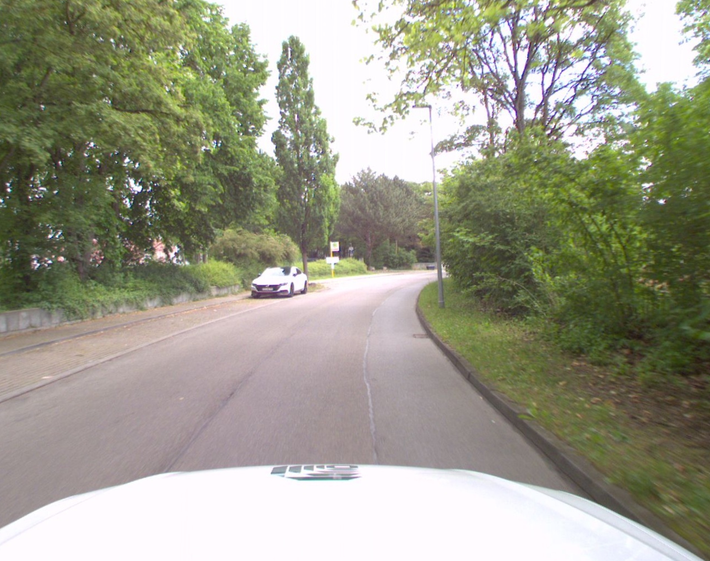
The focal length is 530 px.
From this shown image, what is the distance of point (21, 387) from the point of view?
6.27 metres

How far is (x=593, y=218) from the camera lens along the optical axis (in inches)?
346

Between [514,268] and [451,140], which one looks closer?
[514,268]

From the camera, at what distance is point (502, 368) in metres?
7.01

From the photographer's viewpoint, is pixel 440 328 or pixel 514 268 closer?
pixel 440 328

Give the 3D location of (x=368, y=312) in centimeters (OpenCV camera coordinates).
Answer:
(32, 98, 1675)

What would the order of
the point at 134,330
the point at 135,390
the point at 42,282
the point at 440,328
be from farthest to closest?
the point at 42,282 → the point at 134,330 → the point at 440,328 → the point at 135,390

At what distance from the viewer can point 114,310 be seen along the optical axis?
15.6m

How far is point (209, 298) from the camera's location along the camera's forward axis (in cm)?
2280

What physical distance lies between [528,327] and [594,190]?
338cm

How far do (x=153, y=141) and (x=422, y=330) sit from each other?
7084mm

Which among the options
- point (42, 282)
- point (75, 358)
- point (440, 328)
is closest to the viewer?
point (75, 358)

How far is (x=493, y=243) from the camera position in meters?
14.2

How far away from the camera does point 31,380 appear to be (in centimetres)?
669

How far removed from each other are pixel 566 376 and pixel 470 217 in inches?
395

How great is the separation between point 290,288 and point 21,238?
1271cm

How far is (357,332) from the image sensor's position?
12047 mm

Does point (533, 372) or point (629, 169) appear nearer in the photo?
point (533, 372)

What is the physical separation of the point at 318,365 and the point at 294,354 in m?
0.98

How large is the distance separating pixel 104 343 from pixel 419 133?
734cm

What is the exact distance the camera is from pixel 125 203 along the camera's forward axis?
22.4 meters

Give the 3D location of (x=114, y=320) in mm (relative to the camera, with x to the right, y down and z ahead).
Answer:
(-6589, 1059, 14017)

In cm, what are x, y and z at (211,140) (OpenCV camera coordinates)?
(-333, -317, 1193)
